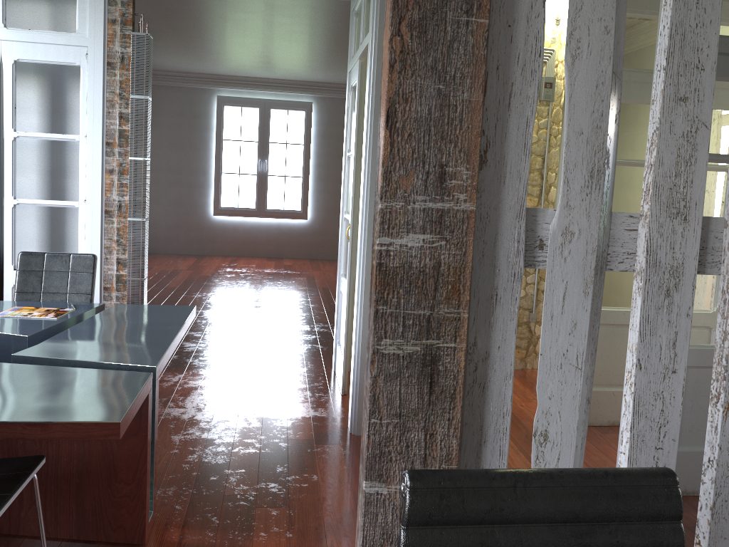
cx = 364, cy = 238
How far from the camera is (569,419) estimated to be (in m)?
1.26

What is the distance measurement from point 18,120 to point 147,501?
3.10m

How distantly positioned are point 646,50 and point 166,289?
573 centimetres

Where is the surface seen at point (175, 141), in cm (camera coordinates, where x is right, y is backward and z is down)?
(-314, -1048, -161)

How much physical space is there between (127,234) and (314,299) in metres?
3.45

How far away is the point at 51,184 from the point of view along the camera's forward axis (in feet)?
14.5

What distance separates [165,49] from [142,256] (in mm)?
5087

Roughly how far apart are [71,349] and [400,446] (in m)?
1.95

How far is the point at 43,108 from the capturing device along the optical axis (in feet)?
14.4

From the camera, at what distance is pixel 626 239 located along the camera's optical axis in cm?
126

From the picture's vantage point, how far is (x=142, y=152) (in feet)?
13.5

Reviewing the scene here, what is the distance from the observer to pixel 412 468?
118cm

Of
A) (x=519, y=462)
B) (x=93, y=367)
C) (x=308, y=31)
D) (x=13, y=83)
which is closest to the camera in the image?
(x=93, y=367)

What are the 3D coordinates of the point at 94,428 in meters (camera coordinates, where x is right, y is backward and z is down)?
(-0.82, -1.91, 0.58)

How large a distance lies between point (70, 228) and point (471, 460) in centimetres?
400

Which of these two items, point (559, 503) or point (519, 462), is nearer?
point (559, 503)

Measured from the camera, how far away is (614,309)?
12.5 feet

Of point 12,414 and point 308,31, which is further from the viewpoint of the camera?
point 308,31

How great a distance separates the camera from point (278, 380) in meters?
4.40

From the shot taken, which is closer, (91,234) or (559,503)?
(559,503)

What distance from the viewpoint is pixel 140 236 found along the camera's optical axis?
4156 mm

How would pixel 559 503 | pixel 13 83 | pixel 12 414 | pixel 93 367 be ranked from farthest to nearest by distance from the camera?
pixel 13 83 > pixel 93 367 > pixel 12 414 > pixel 559 503

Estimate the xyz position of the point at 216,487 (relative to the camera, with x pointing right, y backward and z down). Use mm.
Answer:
(-676, -2873, 1135)
